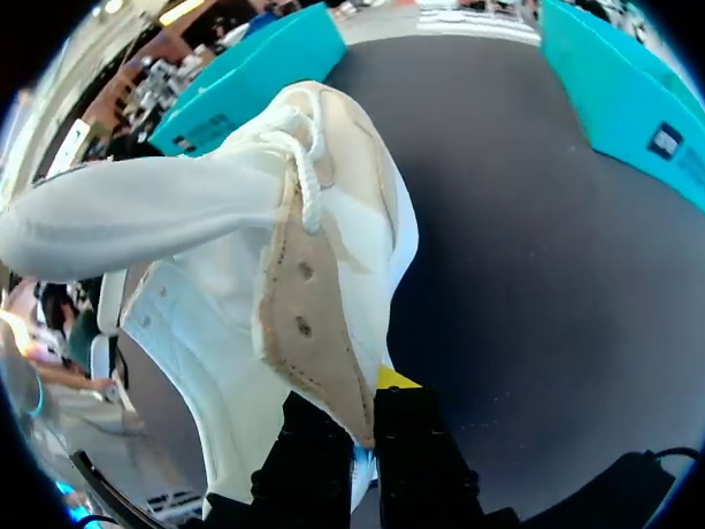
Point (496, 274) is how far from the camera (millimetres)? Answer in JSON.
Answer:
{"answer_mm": 171}
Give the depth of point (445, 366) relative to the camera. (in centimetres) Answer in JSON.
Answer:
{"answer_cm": 16.7}
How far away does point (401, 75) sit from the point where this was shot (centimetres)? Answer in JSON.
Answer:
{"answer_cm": 28.4}
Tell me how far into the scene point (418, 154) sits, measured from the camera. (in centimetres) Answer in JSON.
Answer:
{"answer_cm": 23.0}
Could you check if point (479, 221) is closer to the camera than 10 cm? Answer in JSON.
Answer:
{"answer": false}
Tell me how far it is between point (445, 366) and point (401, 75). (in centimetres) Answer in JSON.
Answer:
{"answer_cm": 39.0}
